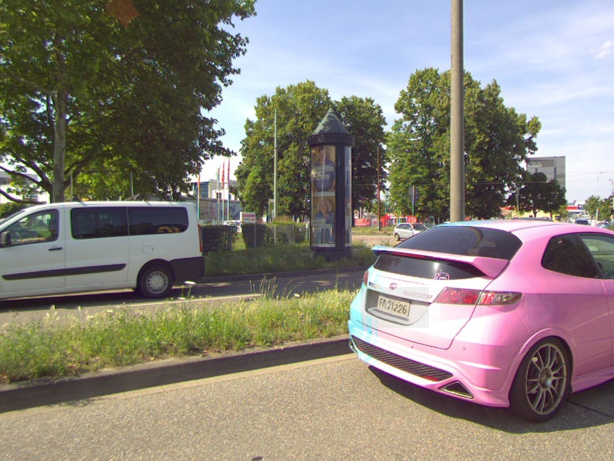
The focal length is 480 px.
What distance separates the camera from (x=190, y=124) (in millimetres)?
17515

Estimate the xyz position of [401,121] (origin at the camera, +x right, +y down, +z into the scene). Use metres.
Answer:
(13.87, -15.36, 69.91)

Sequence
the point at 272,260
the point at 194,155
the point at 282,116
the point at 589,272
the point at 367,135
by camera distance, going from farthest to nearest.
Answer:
the point at 367,135, the point at 282,116, the point at 194,155, the point at 272,260, the point at 589,272

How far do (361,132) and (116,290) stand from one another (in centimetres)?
6723

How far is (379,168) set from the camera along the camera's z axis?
78739mm

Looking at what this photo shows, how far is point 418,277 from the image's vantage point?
3.69 m

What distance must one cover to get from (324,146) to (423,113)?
55279 millimetres

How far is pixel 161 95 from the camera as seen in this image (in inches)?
573

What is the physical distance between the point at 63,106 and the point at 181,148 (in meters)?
5.37

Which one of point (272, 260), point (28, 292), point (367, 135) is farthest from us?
point (367, 135)

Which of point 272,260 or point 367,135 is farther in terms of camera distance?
point 367,135

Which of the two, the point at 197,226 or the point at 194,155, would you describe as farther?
the point at 194,155

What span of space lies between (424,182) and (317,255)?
55.7 metres

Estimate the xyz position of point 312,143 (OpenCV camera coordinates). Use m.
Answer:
(0.18, -2.97, 16.83)

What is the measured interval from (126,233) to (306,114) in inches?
2520

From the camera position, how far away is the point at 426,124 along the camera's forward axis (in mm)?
67524

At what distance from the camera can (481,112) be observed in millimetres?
60304

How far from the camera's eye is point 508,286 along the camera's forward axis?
3.49 metres

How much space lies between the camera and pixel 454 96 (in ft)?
24.1

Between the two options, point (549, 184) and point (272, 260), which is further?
point (549, 184)

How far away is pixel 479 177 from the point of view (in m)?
68.9

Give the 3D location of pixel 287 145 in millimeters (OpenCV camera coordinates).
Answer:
(-2946, -12206, 70921)

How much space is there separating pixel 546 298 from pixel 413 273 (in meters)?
0.98
